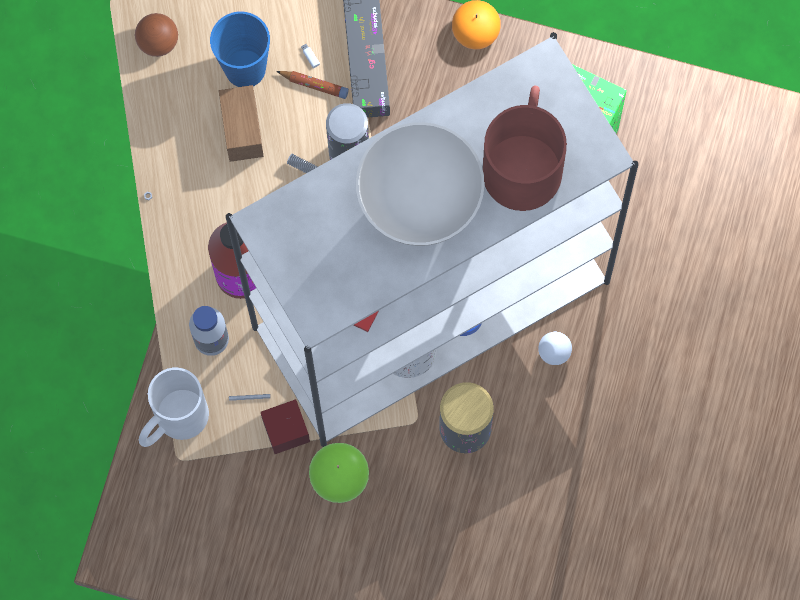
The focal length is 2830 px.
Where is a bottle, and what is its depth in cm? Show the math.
Position in the image: (208, 330)
Endpoints: (192, 336), (225, 325)
Span in pixels = √((225 − 192)² + (336 − 325)²) = 35 px
Physical span ≈ 4.4 cm
Depth = focal length × physical span ÷ span in pixels = 2830 × 4.4 ÷ 35 = 355.8 cm
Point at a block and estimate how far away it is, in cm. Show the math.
Position in the image: (241, 123)
Endpoints: (236, 88), (246, 158)
Span in pixels = √((246 − 236)² + (158 − 88)²) = 71 px
Physical span ≈ 9.2 cm
Depth = focal length × physical span ÷ span in pixels = 2830 × 9.2 ÷ 71 = 366.7 cm
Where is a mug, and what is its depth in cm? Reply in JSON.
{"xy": [175, 406], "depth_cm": 359.9}
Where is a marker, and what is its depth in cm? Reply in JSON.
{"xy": [315, 83], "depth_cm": 369.6}
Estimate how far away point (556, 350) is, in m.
3.578
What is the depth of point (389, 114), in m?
3.694
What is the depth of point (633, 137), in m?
3.692
